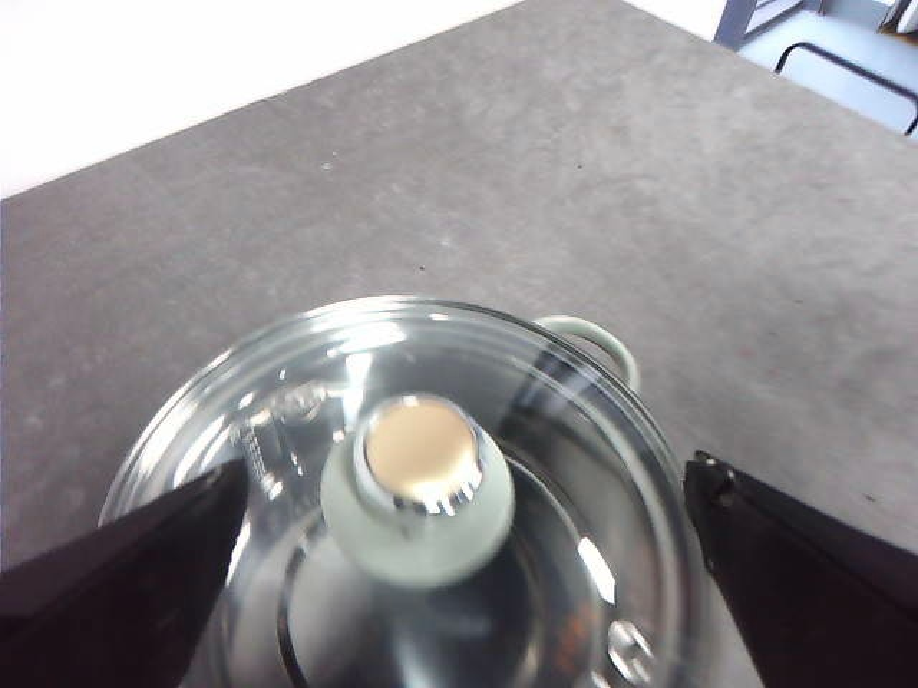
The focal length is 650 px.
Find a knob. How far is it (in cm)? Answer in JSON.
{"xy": [415, 486], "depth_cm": 22.2}
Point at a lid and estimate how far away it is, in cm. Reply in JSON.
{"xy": [574, 429], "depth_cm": 33.6}
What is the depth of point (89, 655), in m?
0.084
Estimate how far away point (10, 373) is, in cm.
45.7
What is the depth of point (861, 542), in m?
0.093
